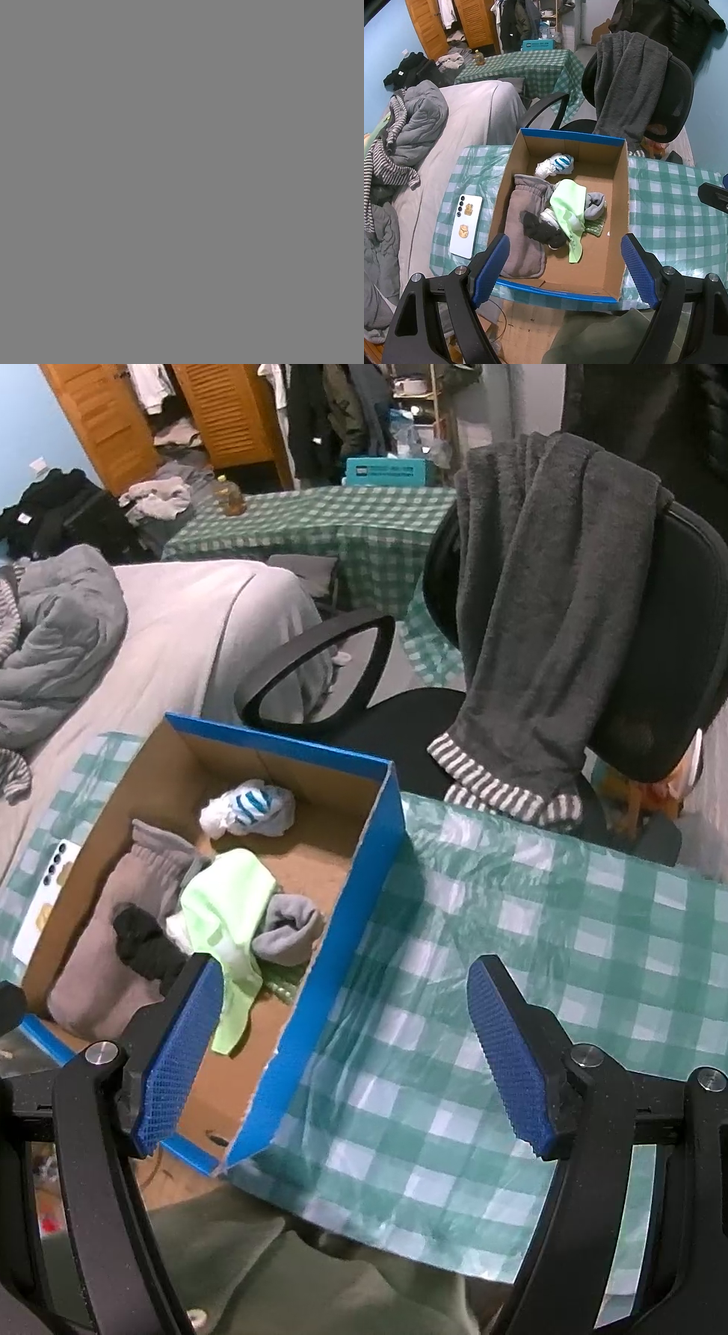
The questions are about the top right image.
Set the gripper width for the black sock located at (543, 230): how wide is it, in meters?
0.042 m
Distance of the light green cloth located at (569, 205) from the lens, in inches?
13.2 in
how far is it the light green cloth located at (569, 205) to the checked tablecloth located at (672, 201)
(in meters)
0.282 m
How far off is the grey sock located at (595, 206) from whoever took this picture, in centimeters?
34.9 cm
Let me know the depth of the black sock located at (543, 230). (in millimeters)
311 mm
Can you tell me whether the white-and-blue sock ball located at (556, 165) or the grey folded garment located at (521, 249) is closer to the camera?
The grey folded garment
